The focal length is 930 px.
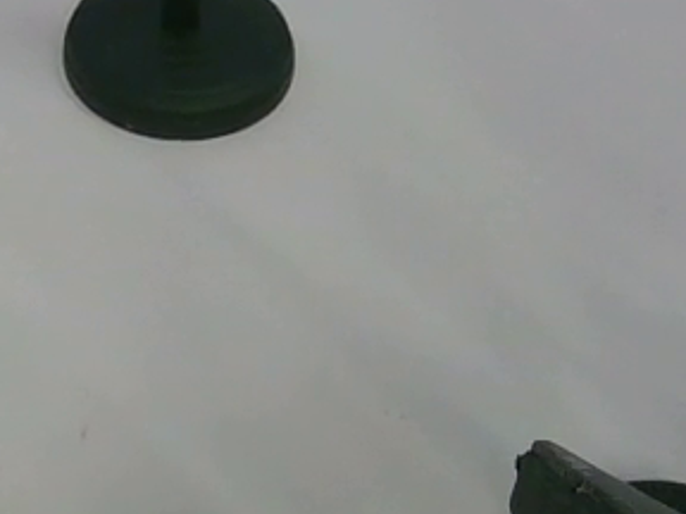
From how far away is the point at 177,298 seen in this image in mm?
370

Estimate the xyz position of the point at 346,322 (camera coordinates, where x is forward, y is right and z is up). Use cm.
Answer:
(37.6, 0.1, -2.7)

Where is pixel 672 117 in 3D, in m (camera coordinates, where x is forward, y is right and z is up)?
(0.484, 0.159, 0.067)

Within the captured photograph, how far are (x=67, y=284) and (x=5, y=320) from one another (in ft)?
0.10

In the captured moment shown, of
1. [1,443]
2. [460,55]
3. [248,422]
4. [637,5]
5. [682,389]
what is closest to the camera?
[1,443]

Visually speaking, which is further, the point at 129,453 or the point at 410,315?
the point at 410,315

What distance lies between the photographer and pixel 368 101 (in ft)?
1.50

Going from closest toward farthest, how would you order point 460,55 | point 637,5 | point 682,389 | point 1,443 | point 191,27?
point 1,443, point 682,389, point 191,27, point 460,55, point 637,5

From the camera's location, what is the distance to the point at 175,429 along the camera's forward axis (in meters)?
0.33

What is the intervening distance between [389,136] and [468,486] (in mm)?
176

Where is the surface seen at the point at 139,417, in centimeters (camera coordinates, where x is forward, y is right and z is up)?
(33.4, -7.5, -5.9)

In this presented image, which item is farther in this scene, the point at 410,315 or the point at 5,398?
the point at 410,315

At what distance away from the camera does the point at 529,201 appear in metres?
0.43

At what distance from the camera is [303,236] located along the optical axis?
400 millimetres

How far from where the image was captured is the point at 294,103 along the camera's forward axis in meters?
0.45

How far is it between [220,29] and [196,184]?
3.38 inches

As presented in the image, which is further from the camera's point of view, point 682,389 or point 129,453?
point 682,389

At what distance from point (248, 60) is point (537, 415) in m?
0.21

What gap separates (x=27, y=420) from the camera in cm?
32.5

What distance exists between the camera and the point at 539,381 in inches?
14.72

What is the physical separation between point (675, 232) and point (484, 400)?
13.5 centimetres

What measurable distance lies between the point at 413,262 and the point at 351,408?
0.08 metres

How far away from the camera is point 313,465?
0.33 meters
